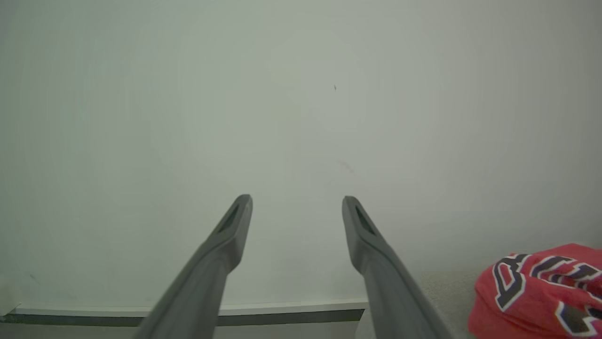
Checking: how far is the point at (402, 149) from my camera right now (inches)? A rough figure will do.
Measured from the camera, the point at (402, 149) is 19 in away.
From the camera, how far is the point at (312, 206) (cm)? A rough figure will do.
The point at (312, 206) is at a depth of 53 cm.
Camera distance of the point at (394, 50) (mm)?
The camera is separated from the point at (394, 50) by 423 mm.
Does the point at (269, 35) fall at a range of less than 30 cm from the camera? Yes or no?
no
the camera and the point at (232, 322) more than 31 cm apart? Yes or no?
yes
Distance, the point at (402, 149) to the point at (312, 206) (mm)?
From the point at (402, 149) to the point at (312, 206) it is 229 mm.
